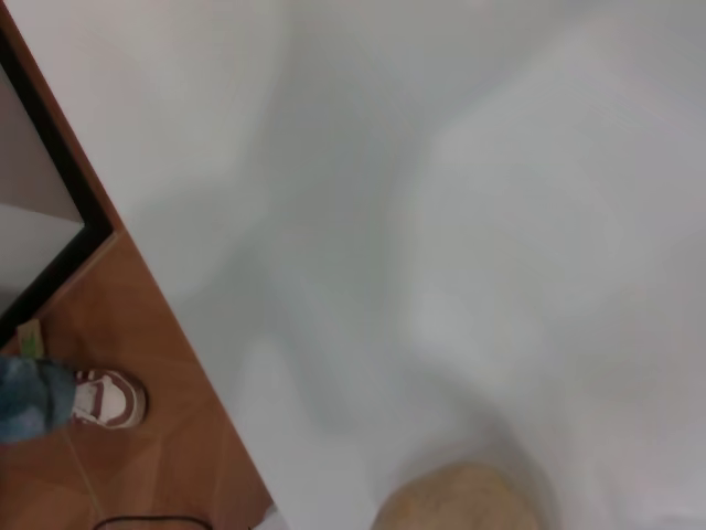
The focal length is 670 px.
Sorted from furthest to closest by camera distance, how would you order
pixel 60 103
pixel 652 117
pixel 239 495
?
pixel 239 495 → pixel 60 103 → pixel 652 117

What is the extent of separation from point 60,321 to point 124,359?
0.200 metres

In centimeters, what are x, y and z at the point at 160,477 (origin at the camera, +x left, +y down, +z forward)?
(37.8, 39.9, 127.4)

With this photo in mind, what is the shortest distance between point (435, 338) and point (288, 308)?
69 mm

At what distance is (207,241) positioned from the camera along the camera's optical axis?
0.317 meters

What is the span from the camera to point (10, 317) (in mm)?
1448

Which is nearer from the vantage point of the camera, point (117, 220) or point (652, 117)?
point (652, 117)

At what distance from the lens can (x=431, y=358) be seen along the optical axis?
0.865 ft

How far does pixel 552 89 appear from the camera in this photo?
0.258 meters

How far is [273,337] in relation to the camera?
0.969ft

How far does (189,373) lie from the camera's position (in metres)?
1.270

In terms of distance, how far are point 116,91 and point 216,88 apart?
65 millimetres

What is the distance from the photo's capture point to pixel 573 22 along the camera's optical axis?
0.258 metres

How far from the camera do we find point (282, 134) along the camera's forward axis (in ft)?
1.009

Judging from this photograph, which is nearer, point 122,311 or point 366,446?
point 366,446

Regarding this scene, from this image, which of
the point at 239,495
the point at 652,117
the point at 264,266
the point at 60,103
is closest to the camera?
the point at 652,117

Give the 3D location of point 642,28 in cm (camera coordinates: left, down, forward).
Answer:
(-10.3, -8.7, 24.7)

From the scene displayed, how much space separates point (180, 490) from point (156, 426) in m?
0.130

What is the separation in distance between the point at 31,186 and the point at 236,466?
666mm

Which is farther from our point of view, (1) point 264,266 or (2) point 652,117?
(1) point 264,266

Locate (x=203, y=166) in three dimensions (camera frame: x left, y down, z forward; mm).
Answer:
(76, -49, 325)

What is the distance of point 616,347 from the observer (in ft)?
0.775

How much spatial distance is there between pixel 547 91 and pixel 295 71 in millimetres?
116
